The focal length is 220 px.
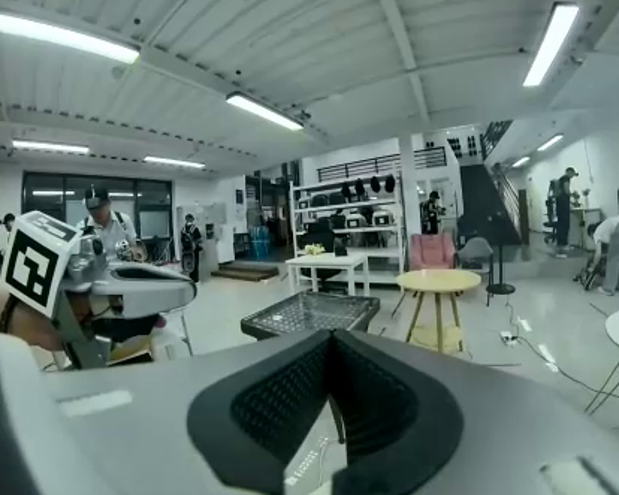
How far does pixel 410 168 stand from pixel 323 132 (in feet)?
5.938

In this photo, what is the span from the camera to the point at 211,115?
9.860 feet

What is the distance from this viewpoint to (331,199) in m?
3.878

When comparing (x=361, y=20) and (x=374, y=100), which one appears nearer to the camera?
(x=361, y=20)

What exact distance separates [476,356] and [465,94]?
327.1cm

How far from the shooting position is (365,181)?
3.384 meters

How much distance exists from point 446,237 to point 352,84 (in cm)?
259.1

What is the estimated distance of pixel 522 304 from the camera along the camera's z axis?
198.4 cm

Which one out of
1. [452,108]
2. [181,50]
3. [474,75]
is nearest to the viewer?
[181,50]

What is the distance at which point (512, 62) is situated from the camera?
4.638 feet

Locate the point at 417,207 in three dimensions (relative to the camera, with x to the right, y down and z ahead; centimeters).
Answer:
(179.8, -65.0, 344.6)

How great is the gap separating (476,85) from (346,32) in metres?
1.979

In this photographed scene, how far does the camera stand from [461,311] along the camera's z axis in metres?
2.240

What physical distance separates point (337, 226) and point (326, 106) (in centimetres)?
194.9

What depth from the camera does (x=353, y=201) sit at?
3624 millimetres

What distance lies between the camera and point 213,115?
9.937ft

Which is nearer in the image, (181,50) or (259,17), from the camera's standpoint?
(259,17)

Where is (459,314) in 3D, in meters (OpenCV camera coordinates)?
(1.654, 0.797, 2.194)

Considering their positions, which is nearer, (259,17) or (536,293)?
(259,17)

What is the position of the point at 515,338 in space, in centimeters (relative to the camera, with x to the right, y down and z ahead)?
(173.1, 85.0, 145.5)

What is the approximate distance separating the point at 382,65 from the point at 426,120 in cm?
146.2

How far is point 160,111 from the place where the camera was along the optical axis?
8.673 ft

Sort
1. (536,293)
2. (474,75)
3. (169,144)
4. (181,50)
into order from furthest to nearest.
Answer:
1. (169,144)
2. (536,293)
3. (474,75)
4. (181,50)
